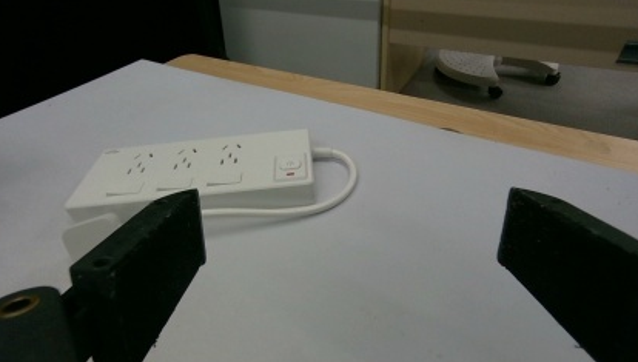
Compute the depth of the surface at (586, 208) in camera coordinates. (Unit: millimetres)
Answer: around 266 millimetres
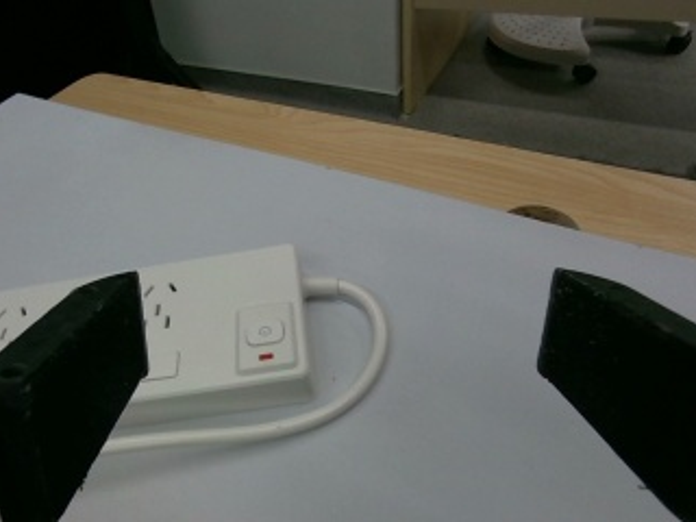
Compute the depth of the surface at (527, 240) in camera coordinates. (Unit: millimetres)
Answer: around 290 millimetres
